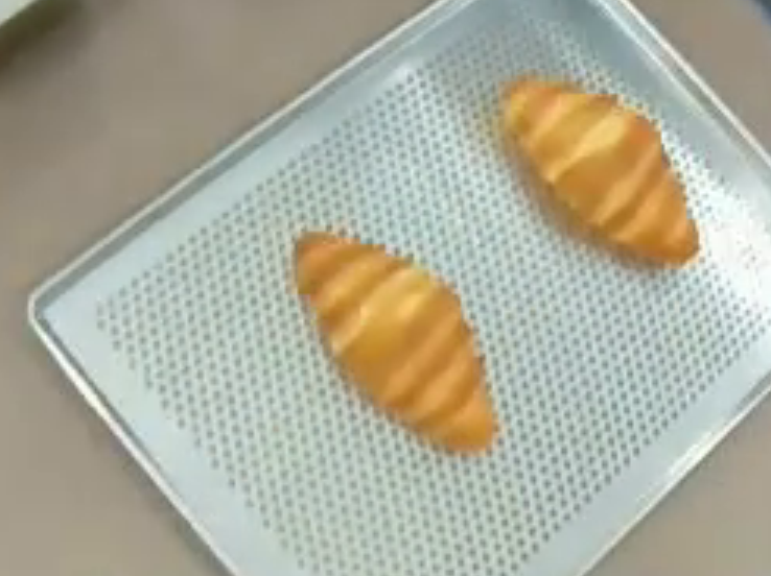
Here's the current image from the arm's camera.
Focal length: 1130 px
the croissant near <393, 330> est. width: 68 millimeters.
